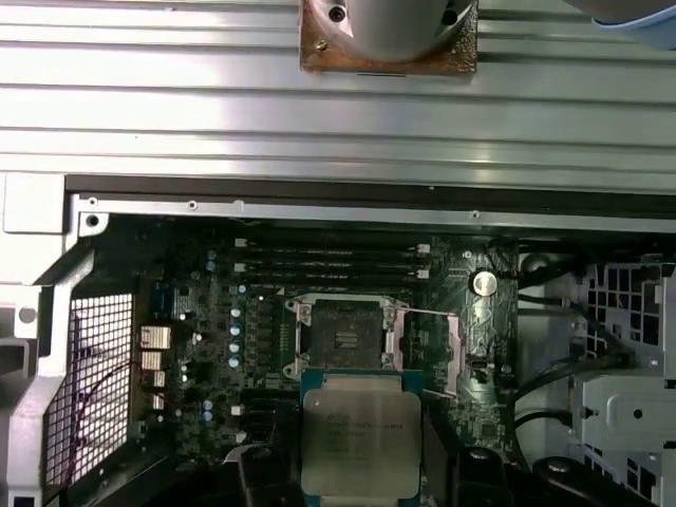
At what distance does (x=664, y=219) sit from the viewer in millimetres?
202

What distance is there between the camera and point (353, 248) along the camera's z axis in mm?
351

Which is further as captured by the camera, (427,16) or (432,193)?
(427,16)

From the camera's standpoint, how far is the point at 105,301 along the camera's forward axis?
0.28 metres

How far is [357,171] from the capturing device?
377mm

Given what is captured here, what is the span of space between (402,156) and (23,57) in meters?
0.36

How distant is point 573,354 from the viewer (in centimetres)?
36.2

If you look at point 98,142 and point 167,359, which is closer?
point 167,359

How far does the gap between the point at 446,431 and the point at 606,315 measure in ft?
0.88

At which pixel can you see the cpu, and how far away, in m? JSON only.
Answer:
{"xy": [359, 435], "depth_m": 0.150}

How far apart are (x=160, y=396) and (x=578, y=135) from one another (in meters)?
0.43

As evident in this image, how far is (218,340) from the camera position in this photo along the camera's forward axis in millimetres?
350

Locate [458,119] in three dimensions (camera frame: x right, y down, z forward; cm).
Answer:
(11.1, -12.5, 37.8)

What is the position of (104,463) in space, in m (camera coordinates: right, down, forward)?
(-0.157, 0.139, 0.280)

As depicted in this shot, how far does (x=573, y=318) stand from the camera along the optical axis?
363mm

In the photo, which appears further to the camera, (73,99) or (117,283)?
(73,99)

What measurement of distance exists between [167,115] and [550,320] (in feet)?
1.27

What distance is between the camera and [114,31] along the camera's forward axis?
1.252ft
